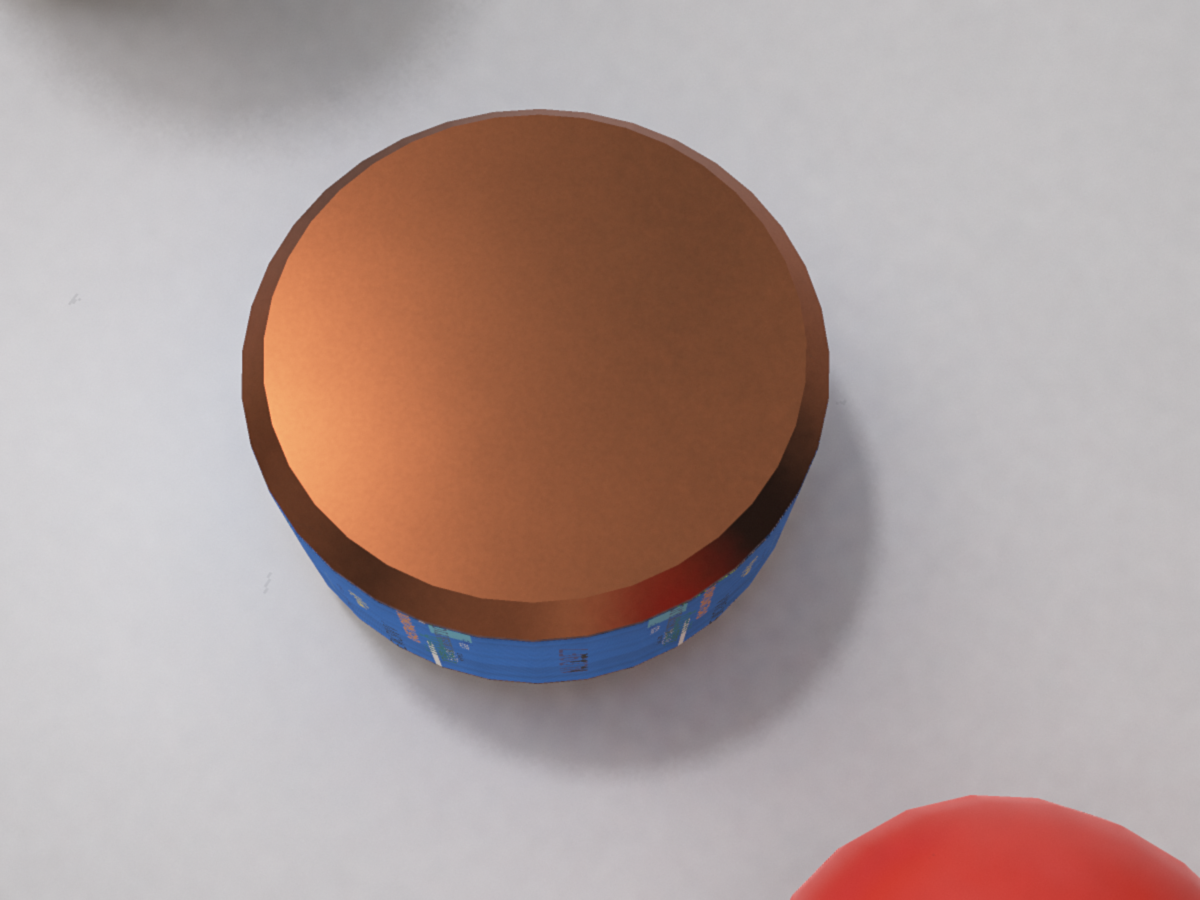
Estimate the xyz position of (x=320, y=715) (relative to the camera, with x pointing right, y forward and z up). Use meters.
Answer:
(-0.043, 0.205, -0.041)

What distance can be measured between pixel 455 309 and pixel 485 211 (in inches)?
0.66

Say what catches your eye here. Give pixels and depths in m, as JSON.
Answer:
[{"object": "can", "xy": [536, 391], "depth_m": 0.188}]

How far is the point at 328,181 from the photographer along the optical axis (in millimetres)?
241

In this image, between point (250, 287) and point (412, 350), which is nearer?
point (412, 350)

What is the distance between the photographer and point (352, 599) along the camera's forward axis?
193 millimetres

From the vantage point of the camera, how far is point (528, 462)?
0.184 m

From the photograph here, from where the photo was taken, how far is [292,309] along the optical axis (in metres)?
0.192

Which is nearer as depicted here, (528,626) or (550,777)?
(528,626)

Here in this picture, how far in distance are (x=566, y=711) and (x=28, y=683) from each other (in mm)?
83

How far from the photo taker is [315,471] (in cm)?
18.3

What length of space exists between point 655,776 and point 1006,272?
0.108 meters

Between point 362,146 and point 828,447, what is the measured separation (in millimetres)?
100

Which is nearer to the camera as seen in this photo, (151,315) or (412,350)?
(412,350)

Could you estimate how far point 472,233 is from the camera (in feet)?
0.647

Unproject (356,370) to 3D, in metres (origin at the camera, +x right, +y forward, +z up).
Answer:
(-0.034, 0.188, 0.011)

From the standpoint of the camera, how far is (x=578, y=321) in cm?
19.2

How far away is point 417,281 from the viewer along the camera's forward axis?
19.4 centimetres
